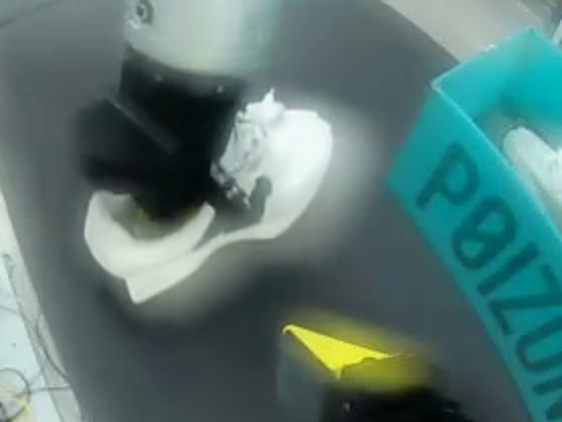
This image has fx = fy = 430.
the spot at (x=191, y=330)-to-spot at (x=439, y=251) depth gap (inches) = 2.9
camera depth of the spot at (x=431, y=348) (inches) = 16.4
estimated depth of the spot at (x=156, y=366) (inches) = 14.4
